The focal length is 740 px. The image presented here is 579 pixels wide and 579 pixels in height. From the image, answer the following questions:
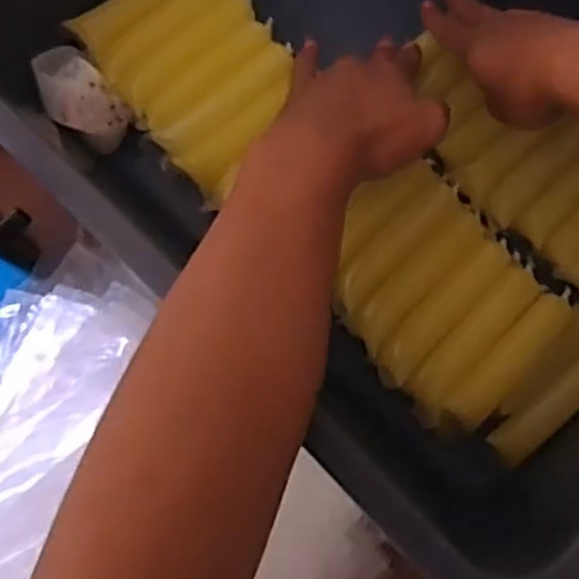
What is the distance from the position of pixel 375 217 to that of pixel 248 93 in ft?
0.43

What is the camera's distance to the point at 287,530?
1.577ft

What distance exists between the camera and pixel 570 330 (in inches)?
18.19

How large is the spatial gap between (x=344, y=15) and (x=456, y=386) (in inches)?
12.56

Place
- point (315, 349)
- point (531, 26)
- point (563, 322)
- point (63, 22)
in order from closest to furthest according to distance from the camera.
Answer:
point (315, 349) < point (531, 26) < point (563, 322) < point (63, 22)

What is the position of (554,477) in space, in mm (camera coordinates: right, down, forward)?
(167, 117, 468)

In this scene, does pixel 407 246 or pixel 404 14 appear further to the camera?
pixel 404 14

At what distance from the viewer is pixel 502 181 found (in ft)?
1.66

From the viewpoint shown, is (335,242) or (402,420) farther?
(402,420)

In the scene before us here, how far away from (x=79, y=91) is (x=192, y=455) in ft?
1.03

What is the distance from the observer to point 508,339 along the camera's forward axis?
46.2 cm

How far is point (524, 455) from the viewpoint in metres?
0.46

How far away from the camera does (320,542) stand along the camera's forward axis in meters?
0.48

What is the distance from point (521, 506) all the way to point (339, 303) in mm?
168

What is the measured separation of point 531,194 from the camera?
49.7cm

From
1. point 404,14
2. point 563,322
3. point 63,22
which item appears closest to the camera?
point 563,322

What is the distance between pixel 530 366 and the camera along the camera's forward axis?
0.46 metres

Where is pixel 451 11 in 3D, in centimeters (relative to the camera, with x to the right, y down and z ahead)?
(11.8, -20.4, 51.6)

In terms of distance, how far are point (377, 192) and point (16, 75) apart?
0.25m

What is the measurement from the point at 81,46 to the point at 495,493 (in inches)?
16.21

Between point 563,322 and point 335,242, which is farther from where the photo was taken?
point 563,322

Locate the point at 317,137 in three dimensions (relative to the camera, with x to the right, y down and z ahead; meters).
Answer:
(0.014, -0.078, 0.375)

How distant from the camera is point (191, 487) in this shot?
0.930 feet
